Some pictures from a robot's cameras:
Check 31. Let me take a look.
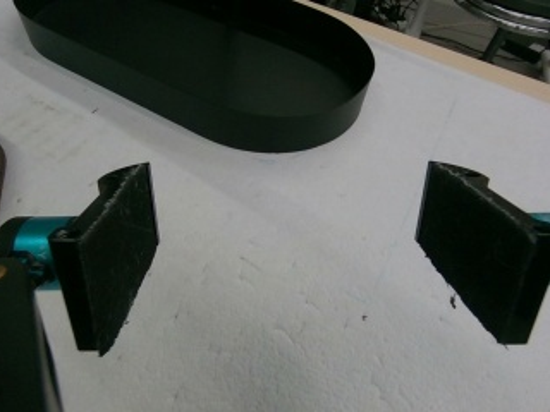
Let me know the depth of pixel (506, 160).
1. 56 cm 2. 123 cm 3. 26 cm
3.
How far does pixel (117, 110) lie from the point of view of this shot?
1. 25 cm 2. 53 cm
1.
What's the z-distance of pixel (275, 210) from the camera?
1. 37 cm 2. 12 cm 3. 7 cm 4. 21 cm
4.
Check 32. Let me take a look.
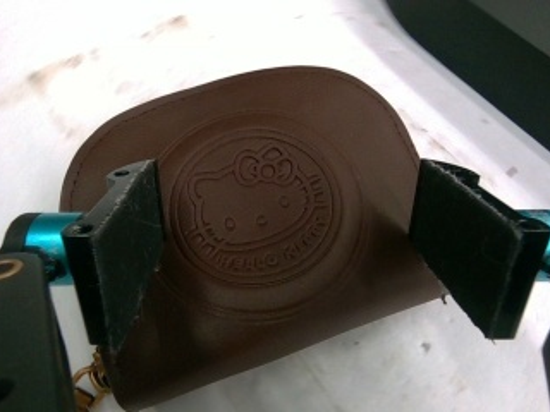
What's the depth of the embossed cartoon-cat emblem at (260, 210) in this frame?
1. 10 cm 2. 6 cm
1.
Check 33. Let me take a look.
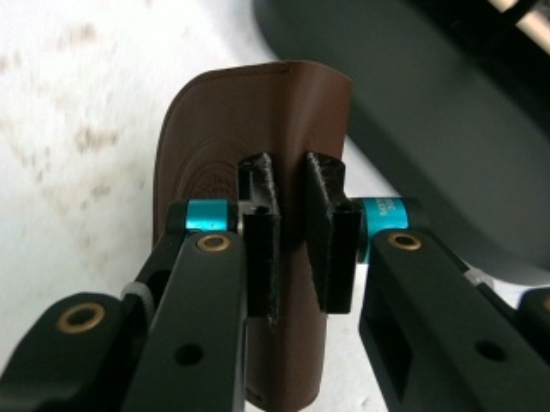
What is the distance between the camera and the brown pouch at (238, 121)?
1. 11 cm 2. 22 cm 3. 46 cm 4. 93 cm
1.
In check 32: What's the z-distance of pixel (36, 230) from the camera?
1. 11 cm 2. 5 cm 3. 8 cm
3.
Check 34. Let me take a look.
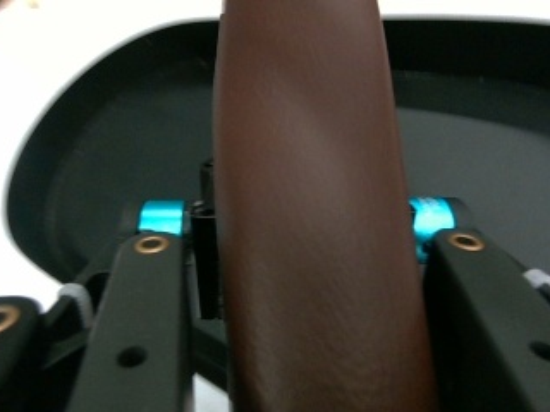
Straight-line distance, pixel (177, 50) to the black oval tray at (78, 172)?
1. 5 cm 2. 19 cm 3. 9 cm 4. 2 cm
3.
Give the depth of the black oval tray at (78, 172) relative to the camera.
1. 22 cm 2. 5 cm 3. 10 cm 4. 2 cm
1.
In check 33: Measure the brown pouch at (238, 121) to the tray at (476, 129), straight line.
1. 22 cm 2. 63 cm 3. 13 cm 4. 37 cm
1.
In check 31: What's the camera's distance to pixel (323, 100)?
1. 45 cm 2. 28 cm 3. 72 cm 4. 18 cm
2.
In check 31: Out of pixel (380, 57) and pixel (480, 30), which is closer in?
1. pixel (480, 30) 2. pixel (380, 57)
2.
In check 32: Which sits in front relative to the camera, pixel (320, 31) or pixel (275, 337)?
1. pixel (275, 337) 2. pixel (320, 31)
1.
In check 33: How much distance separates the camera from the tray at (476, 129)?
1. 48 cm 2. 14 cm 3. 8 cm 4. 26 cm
4.
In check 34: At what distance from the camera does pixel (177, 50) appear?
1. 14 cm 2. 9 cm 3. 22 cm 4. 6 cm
3.
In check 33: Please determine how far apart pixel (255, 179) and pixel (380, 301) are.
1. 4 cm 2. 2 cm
1.
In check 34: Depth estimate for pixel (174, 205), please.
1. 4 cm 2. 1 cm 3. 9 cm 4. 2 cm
3.
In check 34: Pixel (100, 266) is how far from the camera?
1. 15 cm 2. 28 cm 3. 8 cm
3.
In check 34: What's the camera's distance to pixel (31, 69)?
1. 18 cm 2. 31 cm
2.
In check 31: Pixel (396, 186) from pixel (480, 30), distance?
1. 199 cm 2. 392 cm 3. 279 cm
1.
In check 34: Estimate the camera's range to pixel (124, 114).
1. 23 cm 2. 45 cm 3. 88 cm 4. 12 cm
1.
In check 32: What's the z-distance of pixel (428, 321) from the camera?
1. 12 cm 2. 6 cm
1.
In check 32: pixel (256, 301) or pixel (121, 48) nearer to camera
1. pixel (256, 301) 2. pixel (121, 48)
1.
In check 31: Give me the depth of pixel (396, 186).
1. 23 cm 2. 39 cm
1.
